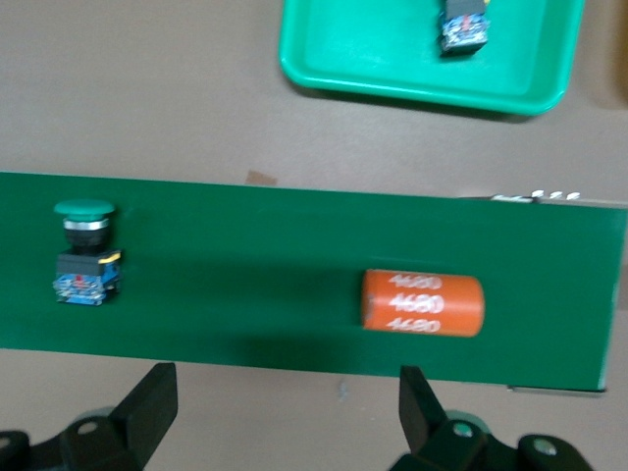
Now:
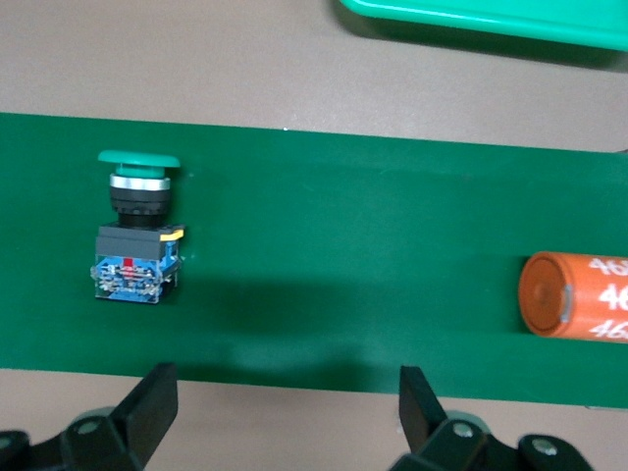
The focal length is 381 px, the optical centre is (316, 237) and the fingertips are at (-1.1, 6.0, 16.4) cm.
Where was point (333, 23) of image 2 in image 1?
[285, 87]
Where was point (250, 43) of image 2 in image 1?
[207, 105]
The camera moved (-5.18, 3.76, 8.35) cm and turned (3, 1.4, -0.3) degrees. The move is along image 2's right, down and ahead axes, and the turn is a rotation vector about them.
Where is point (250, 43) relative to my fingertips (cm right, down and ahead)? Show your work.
In image 1: (207, 105)
Lens distortion: small
Corrected for the turn = (207, 105) rotated by (-3, -1.4, 0.3) degrees = (199, 126)
Shift in y = 126 - 43 = 83 px
Pixels from centre = 126 - 237 = -111 px
Depth = (focal length * move down - pixels from centre * move ahead) / shift = (381 * 3.76 - (-111) * 8.35) / 83 = (1432.56 - (-926.85)) / 83 = 2359.41 / 83 = 28.4 cm
Right of the camera ~ -5.0 cm
Down from the camera ~ -14.6 cm
From the fingertips = (right, down, depth) - fingertips = (-5.0, -14.6, 28.4) - (-1.1, 6.0, 16.4) = (-3.9, -20.6, 12.0) cm
If I closed now, would that point be between the fingertips? no
